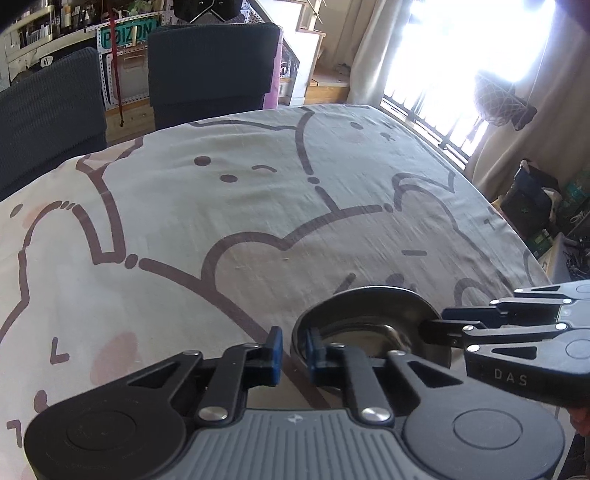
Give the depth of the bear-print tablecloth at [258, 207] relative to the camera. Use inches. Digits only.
11
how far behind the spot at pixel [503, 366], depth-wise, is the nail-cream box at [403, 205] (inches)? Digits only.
Not in the image
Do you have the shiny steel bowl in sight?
Yes
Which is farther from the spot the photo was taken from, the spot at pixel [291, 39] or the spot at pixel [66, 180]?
spot at pixel [291, 39]
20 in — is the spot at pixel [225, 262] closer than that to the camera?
Yes
